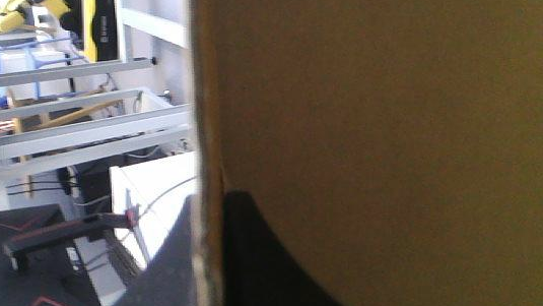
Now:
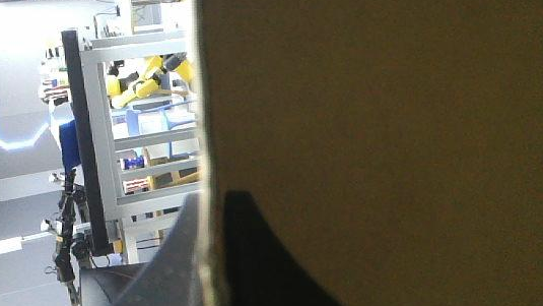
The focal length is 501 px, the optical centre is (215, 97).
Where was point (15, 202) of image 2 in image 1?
out of view
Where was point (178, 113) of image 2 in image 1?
[44, 51]
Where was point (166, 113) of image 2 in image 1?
[32, 51]
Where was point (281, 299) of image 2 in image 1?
on the gripper
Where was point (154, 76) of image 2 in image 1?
[19, 9]
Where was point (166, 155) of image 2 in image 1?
[33, 96]
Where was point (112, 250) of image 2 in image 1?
out of view
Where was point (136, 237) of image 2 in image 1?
[5, 182]
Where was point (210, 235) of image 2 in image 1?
on the gripper
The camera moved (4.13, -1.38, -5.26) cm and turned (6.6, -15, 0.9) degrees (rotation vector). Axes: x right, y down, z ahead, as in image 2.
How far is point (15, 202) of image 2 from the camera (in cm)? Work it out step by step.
Match in image 1: out of view, so can't triangulate
Estimated depth ≈ 482.2 cm
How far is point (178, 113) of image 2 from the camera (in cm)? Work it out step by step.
Match in image 1: (44, 51)
Lens distortion: small
Without the rotation = (44, 51) rotated by (-6.6, 15, -0.9) degrees = (182, 112)
Shift in x = 182 - 178 = 4 px, too small to triangulate
Estimated depth ≈ 333.0 cm
